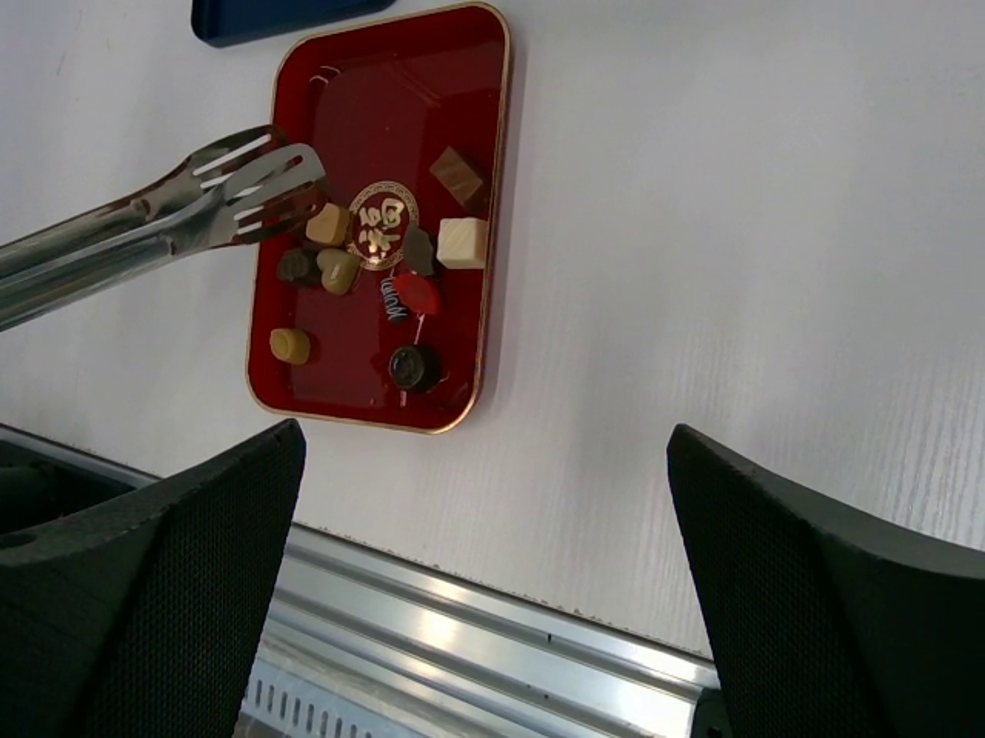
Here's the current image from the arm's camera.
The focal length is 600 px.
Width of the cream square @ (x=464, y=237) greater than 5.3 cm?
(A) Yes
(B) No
B
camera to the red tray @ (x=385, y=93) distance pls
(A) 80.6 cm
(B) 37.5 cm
B
